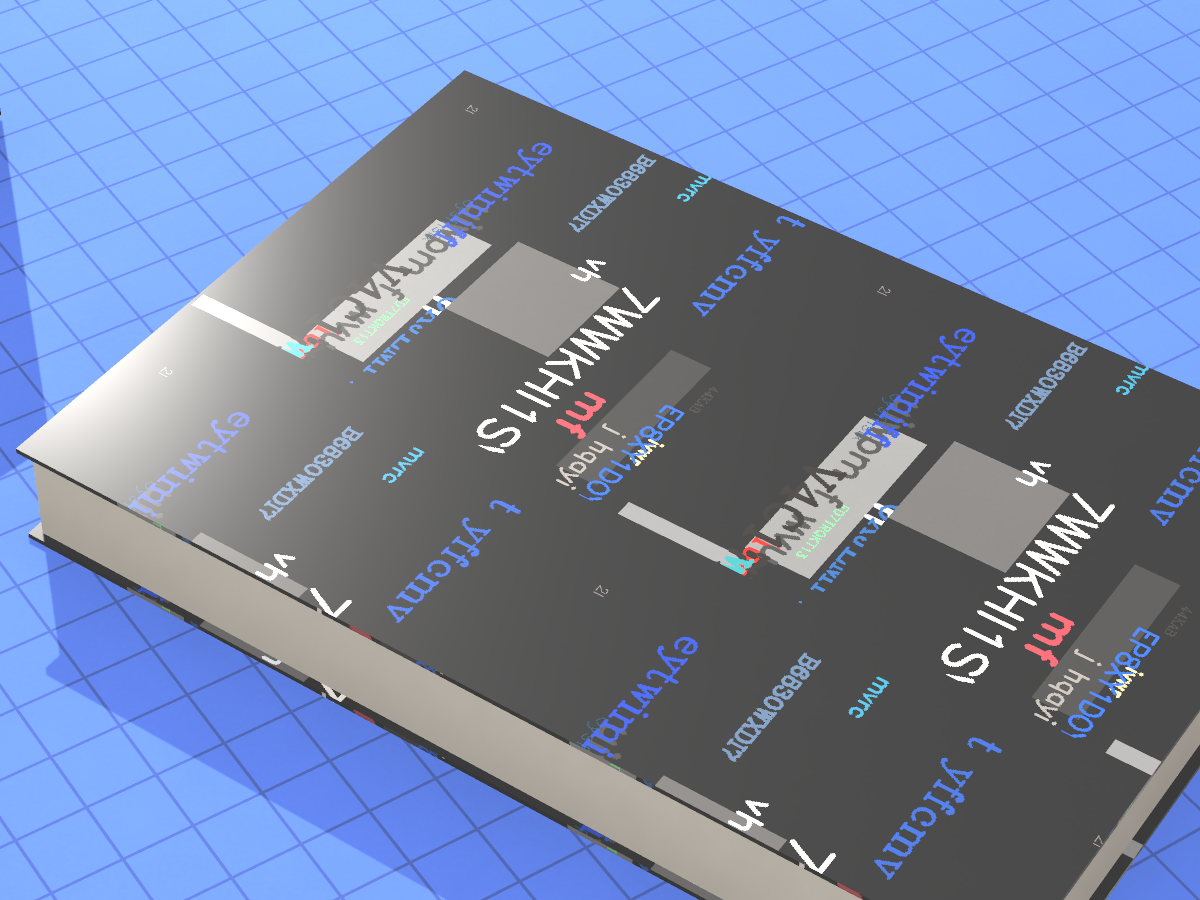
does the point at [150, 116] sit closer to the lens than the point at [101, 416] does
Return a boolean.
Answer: false
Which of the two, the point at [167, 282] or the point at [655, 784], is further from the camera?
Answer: point at [167, 282]
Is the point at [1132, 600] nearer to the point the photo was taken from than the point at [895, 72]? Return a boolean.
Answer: true
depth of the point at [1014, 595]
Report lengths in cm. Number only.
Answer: 51.6
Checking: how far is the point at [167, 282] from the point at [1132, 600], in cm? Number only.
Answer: 19.6
